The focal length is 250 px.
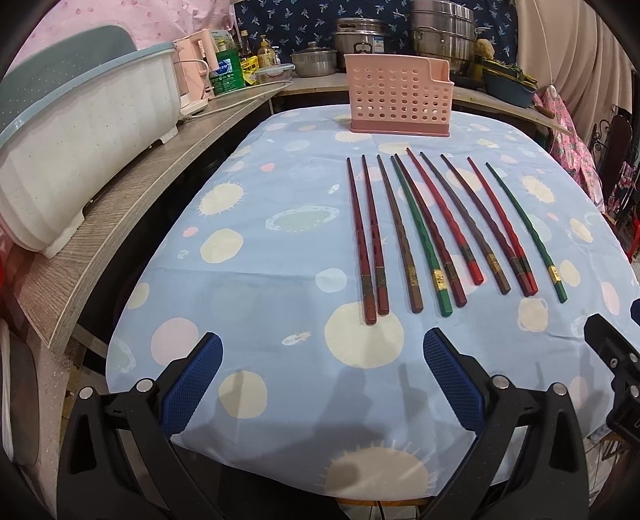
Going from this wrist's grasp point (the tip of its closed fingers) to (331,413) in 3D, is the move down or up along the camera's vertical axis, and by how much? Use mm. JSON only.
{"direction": "down", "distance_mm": 58}

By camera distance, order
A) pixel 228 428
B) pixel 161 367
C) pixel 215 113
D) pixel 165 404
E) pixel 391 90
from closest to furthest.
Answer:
1. pixel 165 404
2. pixel 228 428
3. pixel 161 367
4. pixel 391 90
5. pixel 215 113

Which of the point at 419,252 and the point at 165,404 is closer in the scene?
the point at 165,404

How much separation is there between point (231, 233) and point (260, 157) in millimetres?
174

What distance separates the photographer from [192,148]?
0.283 metres

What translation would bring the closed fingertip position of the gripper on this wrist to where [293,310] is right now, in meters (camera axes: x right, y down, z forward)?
(-0.020, 0.003, 0.050)

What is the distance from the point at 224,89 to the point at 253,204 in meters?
0.656

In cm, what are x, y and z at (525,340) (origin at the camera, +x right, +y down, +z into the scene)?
(15.6, 6.2, 13.2)

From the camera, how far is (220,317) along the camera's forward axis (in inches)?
7.12

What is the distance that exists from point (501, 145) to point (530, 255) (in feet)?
0.982

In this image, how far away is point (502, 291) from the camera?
0.162m

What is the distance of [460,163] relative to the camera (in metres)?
0.295

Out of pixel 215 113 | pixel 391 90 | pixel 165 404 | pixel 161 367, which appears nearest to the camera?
pixel 165 404

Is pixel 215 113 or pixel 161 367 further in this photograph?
pixel 215 113

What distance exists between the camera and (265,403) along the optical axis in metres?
0.134

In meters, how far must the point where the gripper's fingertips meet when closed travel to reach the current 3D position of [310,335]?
0.040

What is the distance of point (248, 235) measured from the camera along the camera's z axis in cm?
24.0

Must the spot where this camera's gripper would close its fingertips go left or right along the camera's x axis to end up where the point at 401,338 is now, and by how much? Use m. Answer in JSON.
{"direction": "right", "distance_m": 0.055}

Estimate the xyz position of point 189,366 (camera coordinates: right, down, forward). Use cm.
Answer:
(-5.2, 4.2, 7.9)

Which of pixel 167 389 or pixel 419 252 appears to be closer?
pixel 167 389

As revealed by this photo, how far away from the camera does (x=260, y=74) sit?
696mm

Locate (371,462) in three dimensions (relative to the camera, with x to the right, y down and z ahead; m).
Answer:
(0.029, 0.117, 0.103)

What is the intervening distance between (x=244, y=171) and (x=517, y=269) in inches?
14.10

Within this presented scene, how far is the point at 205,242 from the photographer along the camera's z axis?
24.2cm

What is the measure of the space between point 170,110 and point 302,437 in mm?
476

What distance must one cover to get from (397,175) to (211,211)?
233 mm

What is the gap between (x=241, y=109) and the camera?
1.297ft
